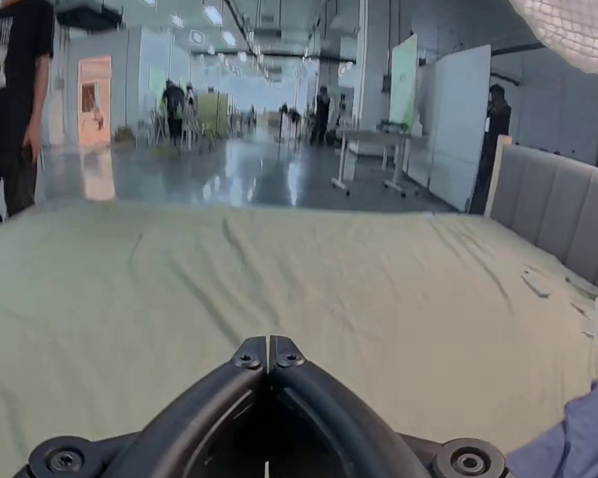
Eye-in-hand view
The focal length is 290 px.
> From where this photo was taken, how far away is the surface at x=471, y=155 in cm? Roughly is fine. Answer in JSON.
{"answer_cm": 264}
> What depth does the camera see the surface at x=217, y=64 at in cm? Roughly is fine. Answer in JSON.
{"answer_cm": 620}
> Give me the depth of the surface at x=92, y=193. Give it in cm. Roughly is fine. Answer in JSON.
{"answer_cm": 272}
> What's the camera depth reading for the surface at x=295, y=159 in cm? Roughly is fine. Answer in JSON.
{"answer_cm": 506}
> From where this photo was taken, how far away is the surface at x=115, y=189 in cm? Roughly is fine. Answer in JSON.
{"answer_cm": 288}
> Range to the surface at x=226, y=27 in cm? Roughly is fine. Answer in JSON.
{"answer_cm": 595}
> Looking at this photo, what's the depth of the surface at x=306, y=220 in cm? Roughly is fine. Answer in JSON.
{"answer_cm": 100}
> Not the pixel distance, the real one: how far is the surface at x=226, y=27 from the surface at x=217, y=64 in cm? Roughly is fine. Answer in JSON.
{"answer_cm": 107}
